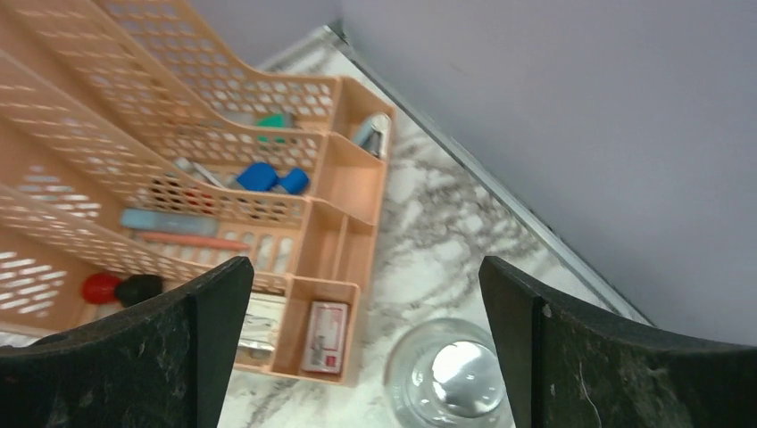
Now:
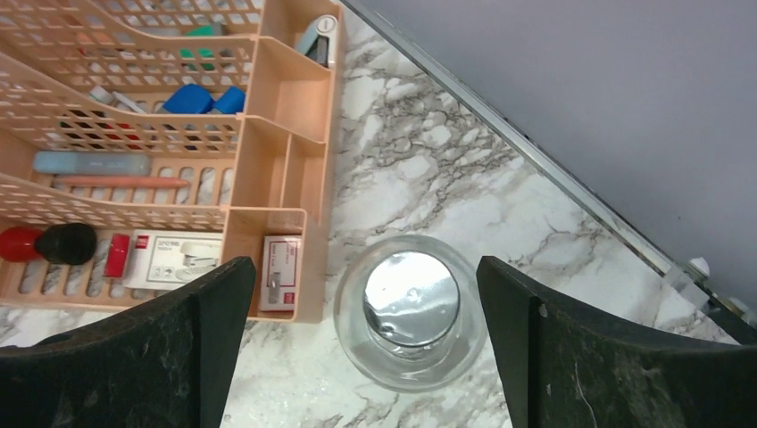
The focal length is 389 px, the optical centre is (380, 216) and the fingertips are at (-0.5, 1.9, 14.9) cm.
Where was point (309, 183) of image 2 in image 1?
[356, 257]
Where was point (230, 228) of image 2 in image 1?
[291, 295]
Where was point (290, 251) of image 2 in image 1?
[335, 318]
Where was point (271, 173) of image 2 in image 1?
[323, 245]
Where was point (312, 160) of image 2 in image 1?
[360, 237]
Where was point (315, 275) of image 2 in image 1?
[355, 342]
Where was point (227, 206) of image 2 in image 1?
[290, 275]
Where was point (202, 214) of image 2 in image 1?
[264, 279]
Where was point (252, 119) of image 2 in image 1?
[317, 202]
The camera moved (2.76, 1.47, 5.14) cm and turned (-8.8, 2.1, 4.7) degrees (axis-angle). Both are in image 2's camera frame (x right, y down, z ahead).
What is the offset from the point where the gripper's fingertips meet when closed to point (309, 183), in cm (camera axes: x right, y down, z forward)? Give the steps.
In image 1: (356, 257)
Lens distortion: small
Corrected for the turn = (356, 257) rotated by (8.8, -2.1, -4.7) degrees = (343, 200)
Disparity in x = 343 - 309 = 34 px
Pixels from centre = 343 - 380 = -37 px
Depth = (focal length · move right - pixels from centre · move ahead) / disparity = (389 · 2.76 - (-37) · 5.14) / 34 = (1073.64 - (-190.18)) / 34 = 1263.82 / 34 = 37.2 cm
Right of the camera = (x - centre x) · depth / focal length = (309 - 380) · 37.2 / 389 = -6.8 cm
Down from the camera = (y - centre y) · depth / focal length = (183 - 216) · 37.2 / 389 = -3.2 cm
From the fingertips = (right, down, depth) - fingertips = (-6.8, -3.2, 37.2) - (-0.5, 1.9, 14.9) = (-6.3, -5.1, 22.3) cm
Would closing now pinch that exact spot? no
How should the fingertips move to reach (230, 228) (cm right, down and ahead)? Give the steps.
In image 1: (291, 295)
Lens distortion: small
Corrected for the turn = (291, 295) rotated by (8.8, -2.1, -4.7) degrees = (282, 242)
Disparity in x = 282 - 230 = 52 px
Pixels from centre = 282 - 380 = -98 px
Depth = (focal length · move right - pixels from centre · move ahead) / disparity = (389 · 2.76 - (-98) · 5.14) / 52 = (1073.64 - (-503.72)) / 52 = 1577.36 / 52 = 30.3 cm
Right of the camera = (x - centre x) · depth / focal length = (230 - 380) · 30.3 / 389 = -11.7 cm
Down from the camera = (y - centre y) · depth / focal length = (228 - 216) · 30.3 / 389 = 0.9 cm
From the fingertips = (right, down, depth) - fingertips = (-11.7, 0.9, 30.3) - (-0.5, 1.9, 14.9) = (-11.2, -1.0, 15.4) cm
Would closing now pinch that exact spot? no
